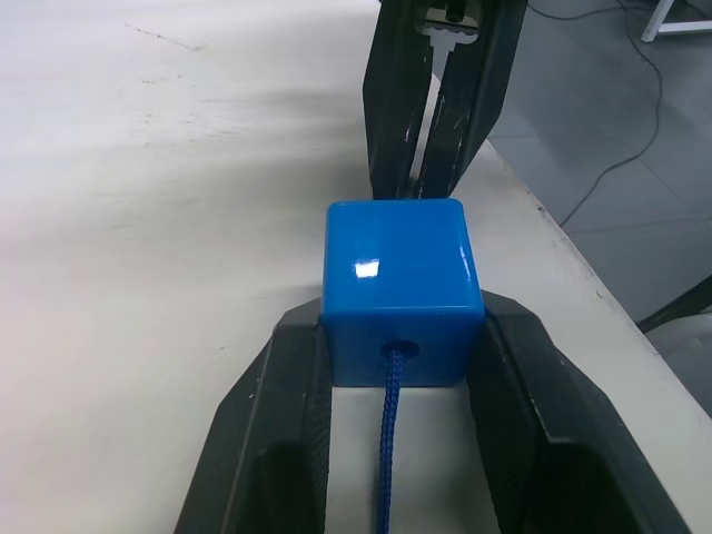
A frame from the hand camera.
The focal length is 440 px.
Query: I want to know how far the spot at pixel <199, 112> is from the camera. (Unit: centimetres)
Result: 16.3 cm
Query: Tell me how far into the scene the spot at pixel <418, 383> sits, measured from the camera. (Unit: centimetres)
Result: 9.2 cm
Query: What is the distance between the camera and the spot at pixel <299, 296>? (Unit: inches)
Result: 4.3 in
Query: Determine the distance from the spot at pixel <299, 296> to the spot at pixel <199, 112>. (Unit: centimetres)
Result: 9.6 cm
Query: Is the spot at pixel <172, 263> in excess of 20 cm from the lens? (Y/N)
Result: N
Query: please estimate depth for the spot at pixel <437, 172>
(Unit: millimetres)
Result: 112 mm
